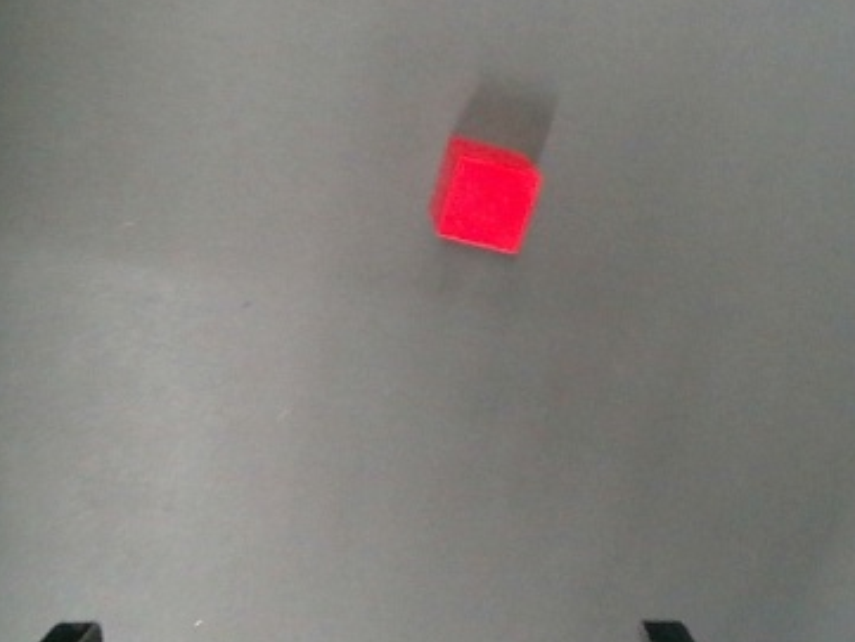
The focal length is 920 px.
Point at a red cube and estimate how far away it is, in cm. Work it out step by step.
Location: (489, 185)
Opposite edges: (439, 183), (532, 209)
Size in pixels = √((532 − 439)² + (209 − 183)²) = 97 px
Real size ≈ 4.0 cm
Distance = focal length × real size ÷ size in pixels = 920 × 4.0 ÷ 97 = 37.9 cm
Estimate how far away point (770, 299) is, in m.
0.45
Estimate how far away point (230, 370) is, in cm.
44.0
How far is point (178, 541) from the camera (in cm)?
48.0
